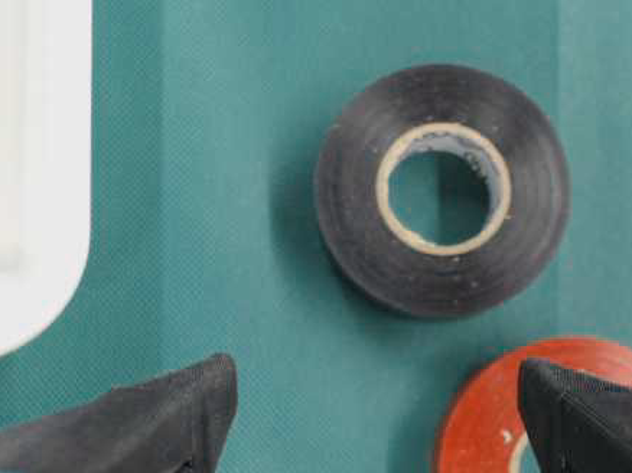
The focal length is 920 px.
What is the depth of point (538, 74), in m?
0.27
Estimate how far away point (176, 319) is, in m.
0.26
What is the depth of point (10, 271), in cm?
25.1
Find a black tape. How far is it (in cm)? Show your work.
Location: (417, 281)
Edges: (316, 191), (567, 191)
Size in the image = 567 - 316 = 251 px
Real size ≈ 6.8 cm
Distance from the camera = focal length · real size / size in the image = 920 · 6.8 / 251 = 24.9 cm
